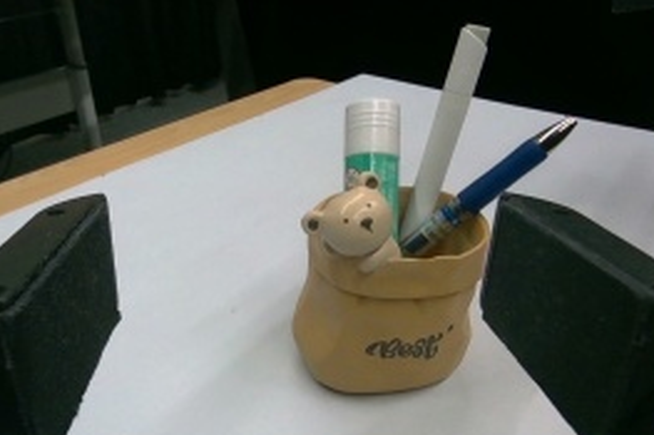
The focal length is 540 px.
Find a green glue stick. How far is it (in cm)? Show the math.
Pixel: (371, 115)
Opposite edges: (346, 167), (399, 167)
Apparent span = 399 - 346 = 53 px
Actual span ≈ 2.4 cm
Depth = focal length × actual span / apparent span = 540 × 2.4 / 53 = 24.5 cm
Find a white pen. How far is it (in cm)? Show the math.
Pixel: (471, 50)
Opposite edges: (415, 228), (478, 27)
Apparent span = √((478 - 415)² + (228 - 27)²) = 211 px
Actual span ≈ 9.2 cm
Depth = focal length × actual span / apparent span = 540 × 9.2 / 211 = 23.5 cm
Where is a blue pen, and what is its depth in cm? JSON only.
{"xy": [528, 155], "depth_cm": 22.3}
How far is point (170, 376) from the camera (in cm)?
27.2
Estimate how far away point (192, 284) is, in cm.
33.7
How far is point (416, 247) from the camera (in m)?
0.255
